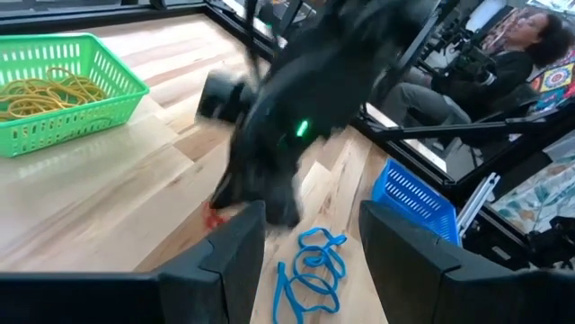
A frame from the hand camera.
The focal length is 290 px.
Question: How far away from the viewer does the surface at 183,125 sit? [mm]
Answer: 417 mm.

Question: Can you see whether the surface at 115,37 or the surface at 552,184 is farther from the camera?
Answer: The surface at 552,184.

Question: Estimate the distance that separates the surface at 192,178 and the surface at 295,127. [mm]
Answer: 221 mm.

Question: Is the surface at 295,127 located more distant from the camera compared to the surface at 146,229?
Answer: No.

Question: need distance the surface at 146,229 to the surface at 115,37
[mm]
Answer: 350 mm.

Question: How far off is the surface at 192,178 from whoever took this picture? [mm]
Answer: 365 mm.

